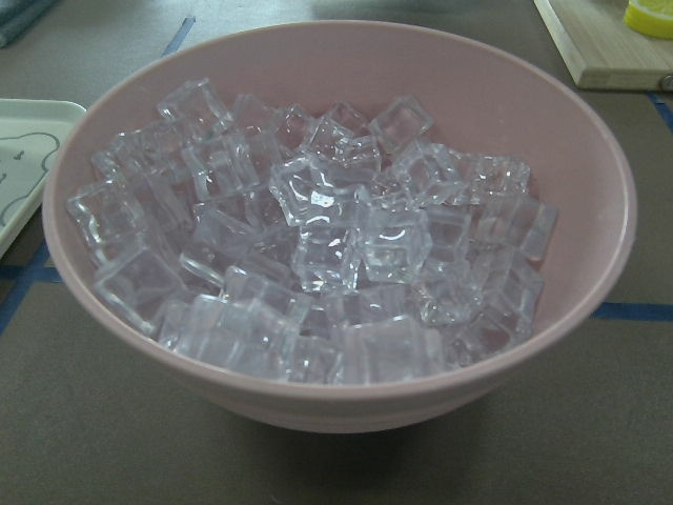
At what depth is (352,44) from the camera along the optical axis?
0.244m

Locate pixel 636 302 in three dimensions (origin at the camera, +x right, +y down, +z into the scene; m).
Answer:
(0.152, 0.024, 0.248)

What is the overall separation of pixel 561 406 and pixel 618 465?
0.030 meters

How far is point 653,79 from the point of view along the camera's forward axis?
0.377m

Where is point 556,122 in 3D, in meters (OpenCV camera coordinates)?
(0.091, -0.055, 0.203)

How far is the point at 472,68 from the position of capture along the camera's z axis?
0.228 meters

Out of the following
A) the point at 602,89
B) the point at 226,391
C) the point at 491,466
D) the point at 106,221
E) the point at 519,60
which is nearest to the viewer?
the point at 226,391

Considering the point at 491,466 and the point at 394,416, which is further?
the point at 491,466

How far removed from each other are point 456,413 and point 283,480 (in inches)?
3.02

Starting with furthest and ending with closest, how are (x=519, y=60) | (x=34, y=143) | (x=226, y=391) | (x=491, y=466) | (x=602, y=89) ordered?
(x=602, y=89)
(x=34, y=143)
(x=519, y=60)
(x=491, y=466)
(x=226, y=391)

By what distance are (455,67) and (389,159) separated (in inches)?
2.06

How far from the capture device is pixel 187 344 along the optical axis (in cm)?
13.4

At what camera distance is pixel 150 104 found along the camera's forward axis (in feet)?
0.717

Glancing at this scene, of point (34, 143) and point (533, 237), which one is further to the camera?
point (34, 143)

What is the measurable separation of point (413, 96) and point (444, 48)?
0.085 feet

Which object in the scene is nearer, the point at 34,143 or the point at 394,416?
the point at 394,416

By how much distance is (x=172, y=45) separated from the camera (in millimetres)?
436

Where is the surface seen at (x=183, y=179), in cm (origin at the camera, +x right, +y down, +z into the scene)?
(-6.7, -3.3, 21.3)

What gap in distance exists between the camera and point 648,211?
29.3cm

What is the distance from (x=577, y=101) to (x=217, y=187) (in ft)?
0.502

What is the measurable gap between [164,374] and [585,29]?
0.431 m

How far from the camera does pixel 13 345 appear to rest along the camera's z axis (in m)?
0.230

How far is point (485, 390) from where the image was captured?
14.0 cm
